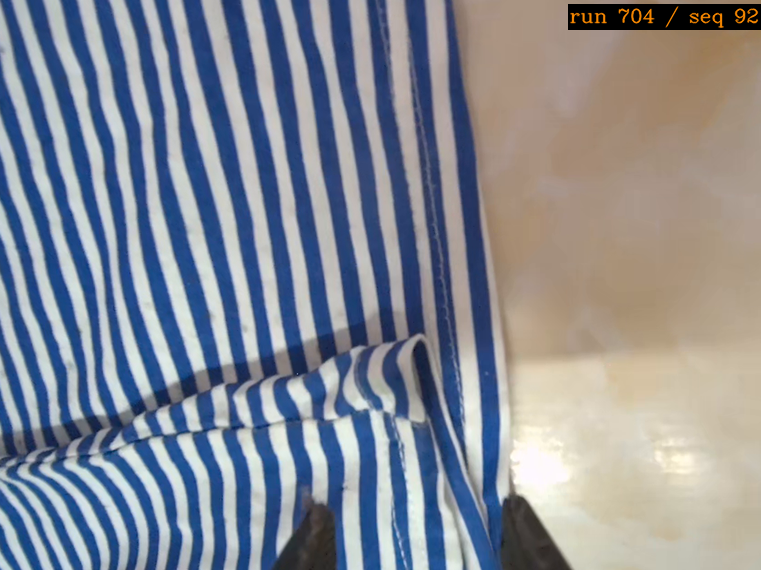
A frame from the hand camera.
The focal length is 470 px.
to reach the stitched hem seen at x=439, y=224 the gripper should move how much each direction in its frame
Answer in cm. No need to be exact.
Right by 0 cm / up by 4 cm / forward by 5 cm.
